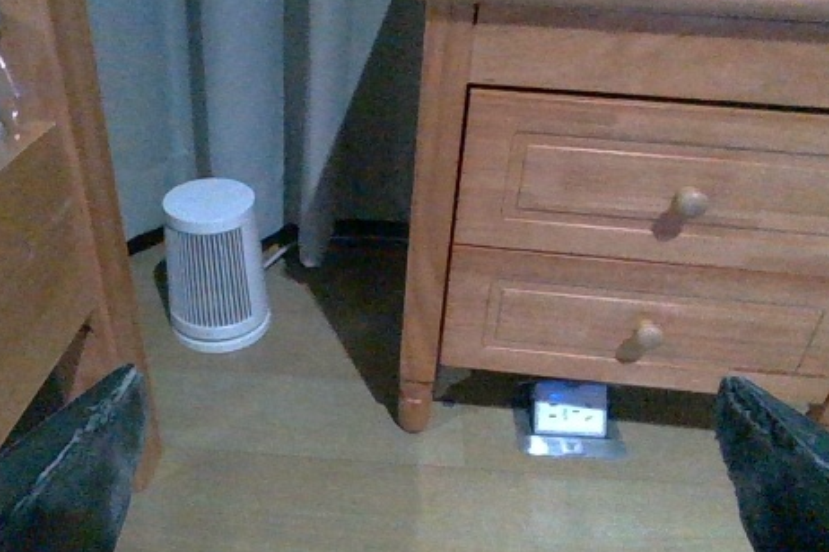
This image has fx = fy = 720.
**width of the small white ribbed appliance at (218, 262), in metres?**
0.117 m

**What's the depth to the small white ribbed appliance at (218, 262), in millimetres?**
862 mm

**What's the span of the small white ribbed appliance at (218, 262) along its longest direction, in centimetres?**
22.2 cm

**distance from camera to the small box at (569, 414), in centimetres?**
78.7 cm

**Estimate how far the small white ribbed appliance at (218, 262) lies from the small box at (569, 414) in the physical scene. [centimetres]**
44.1 cm

